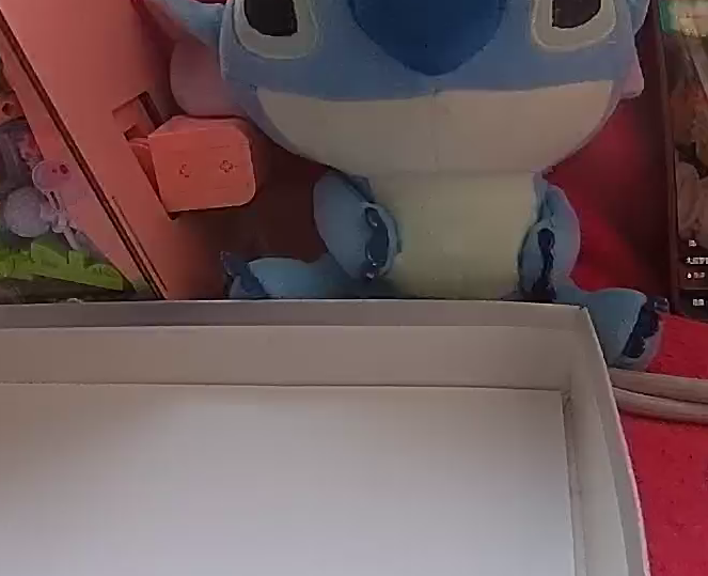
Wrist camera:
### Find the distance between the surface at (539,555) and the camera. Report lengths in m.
0.199 m

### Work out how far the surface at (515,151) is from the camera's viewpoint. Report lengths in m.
0.264 m

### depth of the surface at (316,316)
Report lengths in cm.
27.2 cm

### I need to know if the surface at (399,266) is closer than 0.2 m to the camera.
no

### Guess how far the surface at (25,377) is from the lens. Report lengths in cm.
29.7 cm

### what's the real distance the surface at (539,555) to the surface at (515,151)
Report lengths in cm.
13.3 cm

